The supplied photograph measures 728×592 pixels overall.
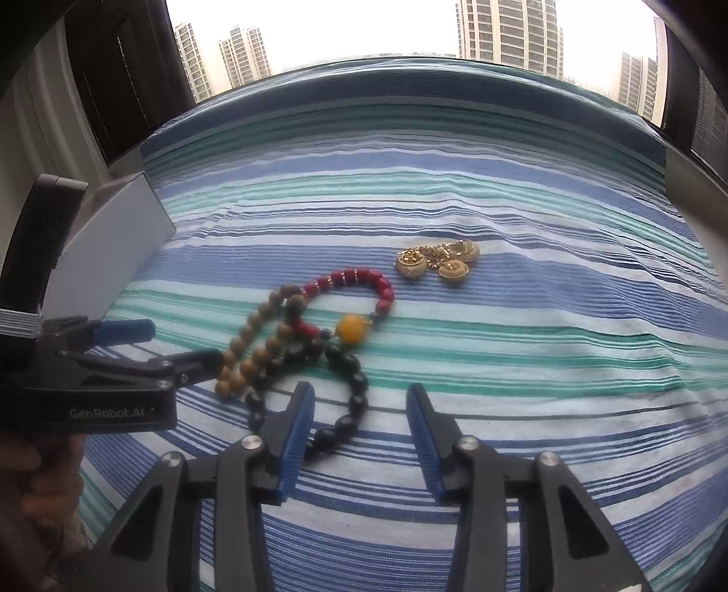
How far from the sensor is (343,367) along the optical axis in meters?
0.152

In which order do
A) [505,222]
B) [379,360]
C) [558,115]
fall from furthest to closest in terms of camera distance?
[558,115]
[505,222]
[379,360]

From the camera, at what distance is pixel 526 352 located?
0.143m

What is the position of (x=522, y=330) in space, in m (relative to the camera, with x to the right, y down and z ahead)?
(0.101, 0.014, 0.153)

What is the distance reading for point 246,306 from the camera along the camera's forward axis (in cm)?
19.9

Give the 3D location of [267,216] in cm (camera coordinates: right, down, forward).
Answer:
(-10.1, -9.9, 28.1)

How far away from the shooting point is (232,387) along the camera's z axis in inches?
5.88

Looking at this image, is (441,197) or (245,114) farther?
(245,114)

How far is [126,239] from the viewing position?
0.226m

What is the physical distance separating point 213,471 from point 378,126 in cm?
48.5

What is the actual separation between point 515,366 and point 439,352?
0.047 meters

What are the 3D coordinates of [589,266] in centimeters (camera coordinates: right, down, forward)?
(19.4, -3.5, 17.5)

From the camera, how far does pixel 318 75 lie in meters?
0.346

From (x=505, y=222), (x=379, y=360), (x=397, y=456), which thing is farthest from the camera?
(x=505, y=222)

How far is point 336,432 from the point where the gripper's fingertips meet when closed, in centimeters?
2.9

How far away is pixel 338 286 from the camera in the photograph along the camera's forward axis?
0.651 feet

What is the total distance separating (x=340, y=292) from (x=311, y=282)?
0.022m

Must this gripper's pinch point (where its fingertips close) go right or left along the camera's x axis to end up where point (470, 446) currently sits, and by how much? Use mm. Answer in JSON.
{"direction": "right", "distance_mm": 33}

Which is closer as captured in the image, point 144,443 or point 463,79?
point 144,443

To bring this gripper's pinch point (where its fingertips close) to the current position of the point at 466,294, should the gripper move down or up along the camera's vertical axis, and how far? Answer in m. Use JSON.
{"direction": "up", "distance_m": 0.045}

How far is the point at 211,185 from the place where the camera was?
1.215ft

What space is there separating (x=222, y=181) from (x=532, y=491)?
48.3 centimetres

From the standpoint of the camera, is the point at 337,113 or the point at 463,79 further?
the point at 337,113

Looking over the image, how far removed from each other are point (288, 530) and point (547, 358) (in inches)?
6.70

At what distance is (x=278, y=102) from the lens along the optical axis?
0.377 metres

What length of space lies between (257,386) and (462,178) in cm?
29.9

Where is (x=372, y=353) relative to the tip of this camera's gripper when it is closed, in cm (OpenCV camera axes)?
(0.6, -1.0, 3.1)
